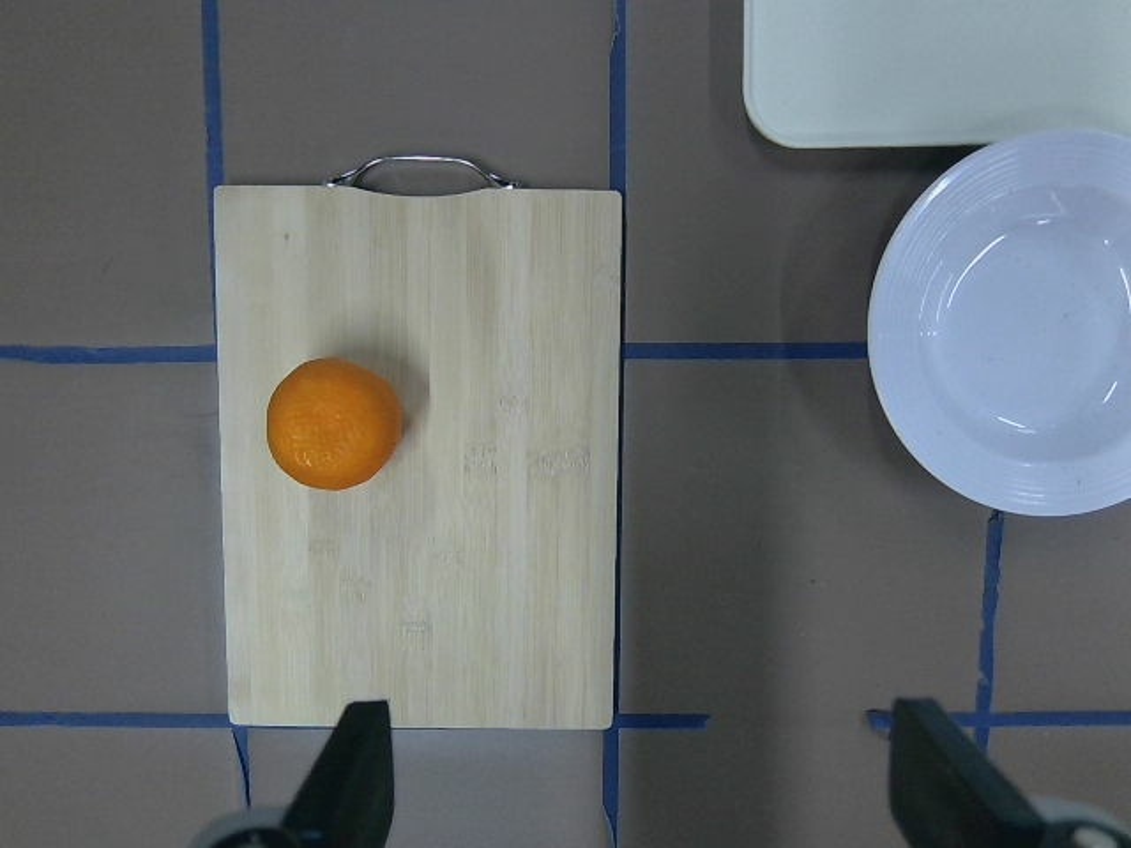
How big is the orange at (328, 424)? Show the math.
Actual size ≈ 7.1 cm
Endpoints: (267, 424), (403, 424)
Size in the image = 403 - 267 = 136 px
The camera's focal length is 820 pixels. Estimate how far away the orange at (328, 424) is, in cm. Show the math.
Distance = focal length * actual size / size in the image = 820 * 7.1 / 136 = 42.8 cm
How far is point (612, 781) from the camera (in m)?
0.534
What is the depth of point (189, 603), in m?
0.520
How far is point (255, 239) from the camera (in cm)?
48.6
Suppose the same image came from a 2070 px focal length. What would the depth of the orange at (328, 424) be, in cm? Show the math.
Distance = focal length * actual size / size in the image = 2070 * 7.1 / 136 = 108.1 cm
